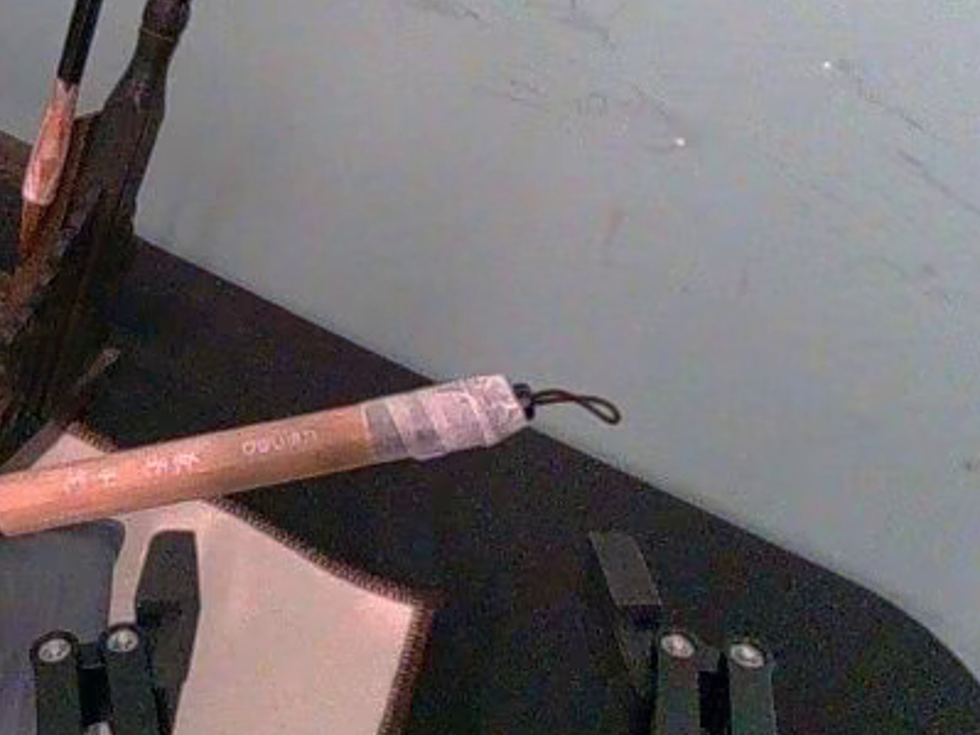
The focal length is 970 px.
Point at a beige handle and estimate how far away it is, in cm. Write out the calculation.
Location: (470, 414)
Endpoints: (251, 426), (264, 486)
Size in pixels = √((264 − 251)² + (486 − 426)²) = 61 px
Real size ≈ 1.3 cm
Distance = focal length × real size / size in pixels = 970 × 1.3 / 61 = 20.7 cm
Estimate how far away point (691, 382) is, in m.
0.445
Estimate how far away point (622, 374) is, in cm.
45.2
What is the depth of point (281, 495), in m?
0.358
